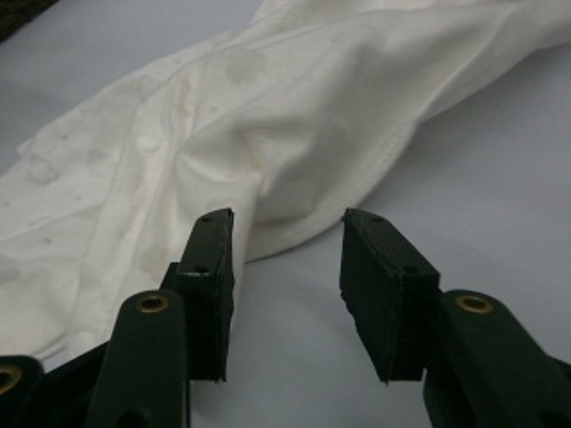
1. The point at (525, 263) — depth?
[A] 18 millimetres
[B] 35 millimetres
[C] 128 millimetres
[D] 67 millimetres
C
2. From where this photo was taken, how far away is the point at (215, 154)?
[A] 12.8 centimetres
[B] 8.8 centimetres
A
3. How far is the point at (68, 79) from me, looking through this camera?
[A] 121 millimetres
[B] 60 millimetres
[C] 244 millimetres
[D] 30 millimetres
C
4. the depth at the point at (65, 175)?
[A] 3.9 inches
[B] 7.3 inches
B
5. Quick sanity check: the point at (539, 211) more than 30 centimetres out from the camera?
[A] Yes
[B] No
B
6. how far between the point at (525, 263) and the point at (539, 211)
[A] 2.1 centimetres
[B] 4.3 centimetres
A
